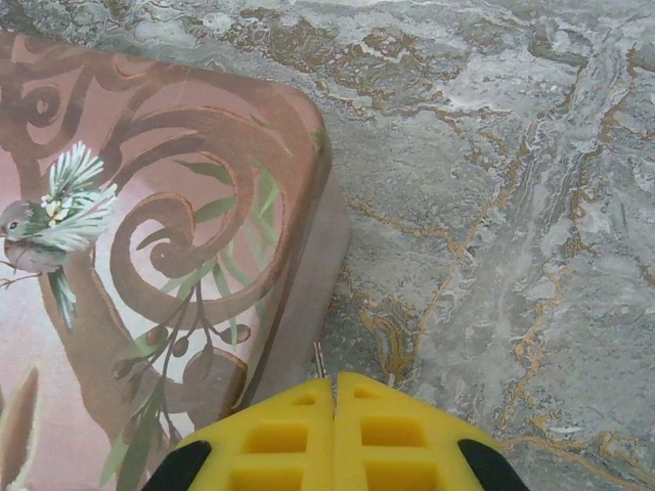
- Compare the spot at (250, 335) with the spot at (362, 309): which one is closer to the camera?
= spot at (250, 335)
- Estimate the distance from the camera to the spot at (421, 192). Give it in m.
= 0.17
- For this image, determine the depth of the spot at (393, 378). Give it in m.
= 0.16
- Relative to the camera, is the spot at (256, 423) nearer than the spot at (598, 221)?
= Yes.
